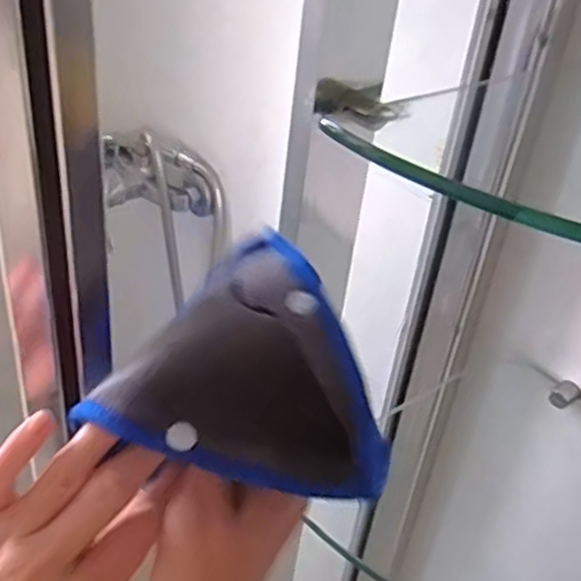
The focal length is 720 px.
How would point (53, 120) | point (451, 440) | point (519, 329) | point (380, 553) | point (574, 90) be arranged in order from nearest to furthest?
point (53, 120) < point (574, 90) < point (519, 329) < point (451, 440) < point (380, 553)

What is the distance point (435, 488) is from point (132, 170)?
51.2 centimetres

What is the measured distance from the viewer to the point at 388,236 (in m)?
0.682

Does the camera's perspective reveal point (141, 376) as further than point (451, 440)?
No

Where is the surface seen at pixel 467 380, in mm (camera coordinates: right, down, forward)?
(157, 80, 655)

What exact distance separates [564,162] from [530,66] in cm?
7.7

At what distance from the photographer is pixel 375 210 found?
2.207 feet

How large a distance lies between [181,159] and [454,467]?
0.487m

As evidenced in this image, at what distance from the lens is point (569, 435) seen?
590 millimetres

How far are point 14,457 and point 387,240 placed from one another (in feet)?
1.493

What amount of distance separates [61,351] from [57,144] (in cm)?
10.8

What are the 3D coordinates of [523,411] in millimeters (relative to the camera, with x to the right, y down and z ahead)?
(193, 100, 615)

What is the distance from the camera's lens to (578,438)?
1.918ft

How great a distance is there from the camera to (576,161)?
50.1 centimetres

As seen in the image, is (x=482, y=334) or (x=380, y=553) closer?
(x=482, y=334)

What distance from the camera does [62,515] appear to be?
0.980 ft

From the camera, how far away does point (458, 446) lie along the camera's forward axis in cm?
69.1

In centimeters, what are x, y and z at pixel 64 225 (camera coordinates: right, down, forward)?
(-10.2, -2.9, 31.8)

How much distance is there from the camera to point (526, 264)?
57.3cm

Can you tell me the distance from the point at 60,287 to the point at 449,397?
1.433 ft

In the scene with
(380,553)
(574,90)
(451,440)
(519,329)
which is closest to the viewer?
(574,90)

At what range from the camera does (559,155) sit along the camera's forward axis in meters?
0.514

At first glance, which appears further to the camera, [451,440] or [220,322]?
[451,440]
